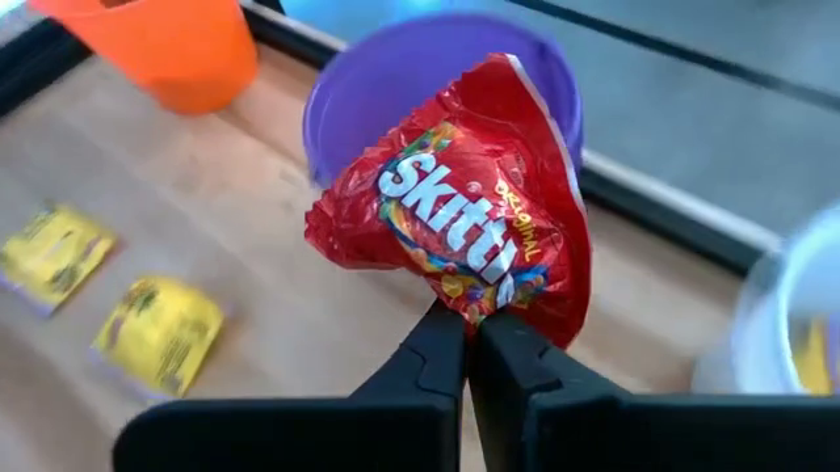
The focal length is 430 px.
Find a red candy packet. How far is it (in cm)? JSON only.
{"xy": [453, 203], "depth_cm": 9.7}
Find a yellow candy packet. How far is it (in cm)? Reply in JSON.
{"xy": [159, 333], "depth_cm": 28.5}
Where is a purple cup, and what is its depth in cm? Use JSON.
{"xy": [391, 71], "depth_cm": 27.0}
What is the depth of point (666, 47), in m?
1.544
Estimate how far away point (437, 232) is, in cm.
9.5
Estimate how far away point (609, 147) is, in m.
1.367
